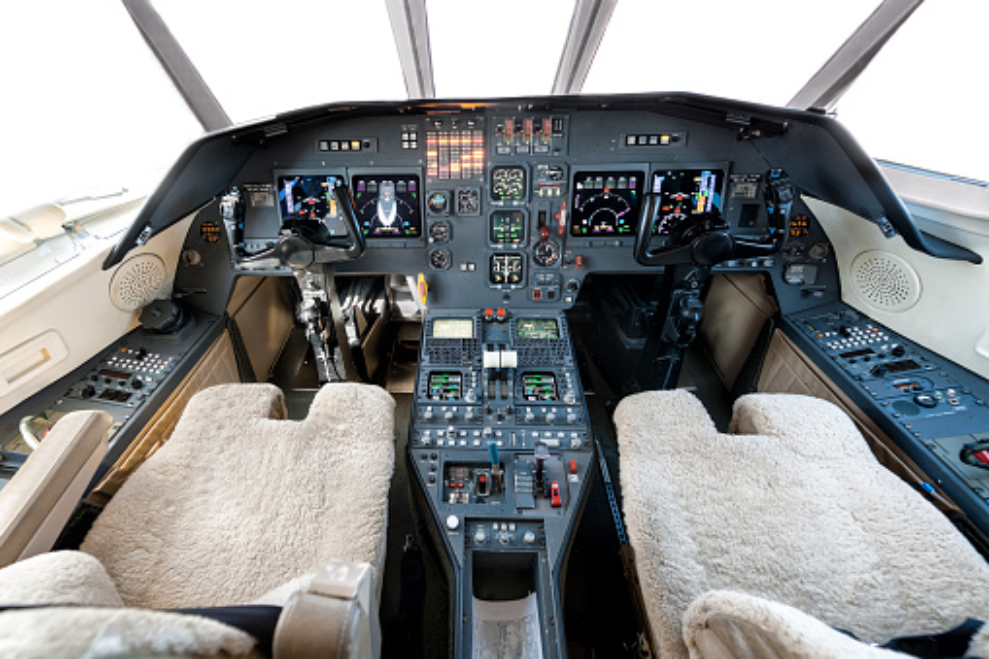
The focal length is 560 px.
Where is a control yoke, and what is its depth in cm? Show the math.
Position in the image: (714, 232)
Edge pixels: (636, 249), (787, 214)
Span in the image = √((787 - 636)² + (249 - 214)²) = 155 px
Physical span ≈ 32.9 cm
Distance = focal length · physical span / span in the image = 560 · 32.9 / 155 = 118.9 cm
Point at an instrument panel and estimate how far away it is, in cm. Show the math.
Position in the image: (508, 201)
Edge pixels: (228, 224), (805, 212)
Span in the image = √((805 - 228)² + (224 - 212)²) = 577 px
Physical span ≈ 137.3 cm
Distance = focal length · physical span / span in the image = 560 · 137.3 / 577 = 133.3 cm
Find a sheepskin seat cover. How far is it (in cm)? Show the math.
Position in the image: (249, 496)
Edge pixels: (102, 562), (393, 434)
Span in the image = √((393 - 102)² + (562 - 434)²) = 318 px
Physical span ≈ 48.3 cm
Distance = focal length · physical span / span in the image = 560 · 48.3 / 318 = 85.1 cm
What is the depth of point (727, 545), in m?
0.799
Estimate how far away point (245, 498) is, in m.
0.846
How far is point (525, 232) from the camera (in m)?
1.356
